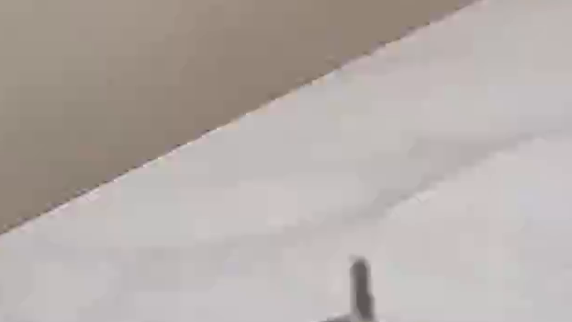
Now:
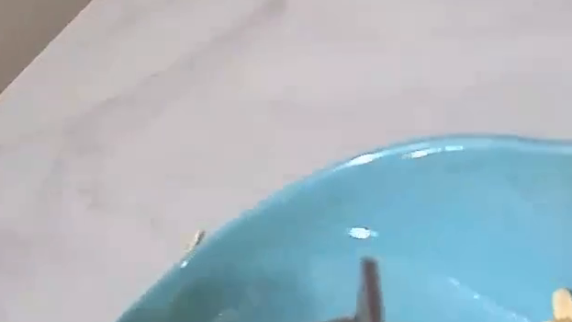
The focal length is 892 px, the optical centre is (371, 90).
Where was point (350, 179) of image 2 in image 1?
out of view
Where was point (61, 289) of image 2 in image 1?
out of view
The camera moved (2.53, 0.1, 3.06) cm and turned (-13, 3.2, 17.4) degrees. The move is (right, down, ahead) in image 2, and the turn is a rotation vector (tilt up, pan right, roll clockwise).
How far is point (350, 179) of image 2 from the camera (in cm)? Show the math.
Same point in image 1: out of view, so can't triangulate
Estimated depth ≈ 19.3 cm
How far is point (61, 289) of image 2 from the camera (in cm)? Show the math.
Same point in image 1: out of view, so can't triangulate
Estimated depth ≈ 39.4 cm
